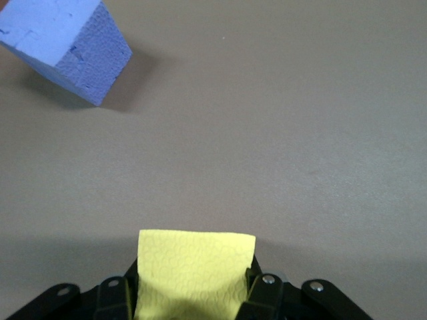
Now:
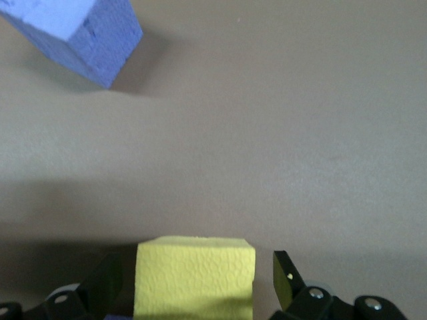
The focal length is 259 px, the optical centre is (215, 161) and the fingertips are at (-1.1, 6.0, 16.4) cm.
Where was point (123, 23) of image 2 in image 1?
[110, 45]
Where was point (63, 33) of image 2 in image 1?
[51, 59]
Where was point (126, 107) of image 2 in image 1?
[115, 123]
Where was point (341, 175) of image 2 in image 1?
[320, 189]
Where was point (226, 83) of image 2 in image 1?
[210, 99]
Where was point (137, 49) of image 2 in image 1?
[126, 68]
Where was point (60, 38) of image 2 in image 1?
[48, 64]
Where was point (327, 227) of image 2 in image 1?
[305, 241]
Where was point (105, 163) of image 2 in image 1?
[95, 176]
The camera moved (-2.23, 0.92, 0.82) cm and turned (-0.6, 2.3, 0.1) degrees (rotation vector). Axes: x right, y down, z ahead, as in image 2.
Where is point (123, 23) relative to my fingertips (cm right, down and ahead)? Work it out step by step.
Match in image 1: (110, 45)
Lens distortion: small
Corrected for the turn = (110, 45) rotated by (0.6, -2.3, -0.1) degrees = (97, 40)
Shift in x = 97 - 123 = -26 px
Pixels from centre = 97 - 215 = -118 px
Depth = (focal length * move right - pixels from centre * move ahead) / shift = (259 * (-2.23) - (-118) * 0.82) / (-26) = (-577.57 - (-96.76)) / (-26) = -480.81 / (-26) = 18.5 cm
Right of the camera ≈ -6.7 cm
Down from the camera ≈ -10.0 cm
Offset = (right, down, depth) - fingertips = (-6.7, -10.0, 18.5) - (-1.1, 6.0, 16.4) = (-5.6, -16.0, 2.1) cm
Between the fingers? no
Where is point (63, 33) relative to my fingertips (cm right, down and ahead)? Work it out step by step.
Match in image 1: (51, 59)
Lens distortion: small
Corrected for the turn = (51, 59) rotated by (0.6, -2.3, -0.1) degrees = (35, 53)
Shift in x = 35 - 63 = -28 px
Pixels from centre = 35 - 215 = -180 px
Depth = (focal length * move right - pixels from centre * move ahead) / shift = (259 * (-2.23) - (-180) * 0.82) / (-28) = (-577.57 - (-147.6)) / (-28) = -429.97 / (-28) = 15.4 cm
Right of the camera ≈ -9.2 cm
Down from the camera ≈ -7.7 cm
Offset = (right, down, depth) - fingertips = (-9.2, -7.7, 15.4) - (-1.1, 6.0, 16.4) = (-8.1, -13.7, -1.0) cm
Between the fingers? no
